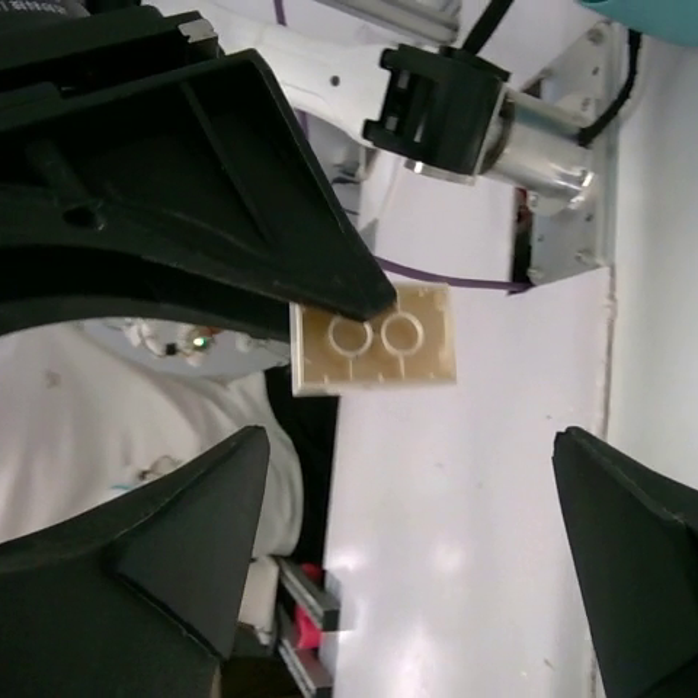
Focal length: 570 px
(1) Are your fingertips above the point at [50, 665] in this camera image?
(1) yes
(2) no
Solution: 1
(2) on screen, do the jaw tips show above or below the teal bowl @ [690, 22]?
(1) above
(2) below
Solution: 2
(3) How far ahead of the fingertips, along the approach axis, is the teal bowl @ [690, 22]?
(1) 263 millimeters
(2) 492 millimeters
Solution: 1
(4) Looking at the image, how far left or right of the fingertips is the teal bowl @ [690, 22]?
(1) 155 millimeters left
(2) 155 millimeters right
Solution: 2
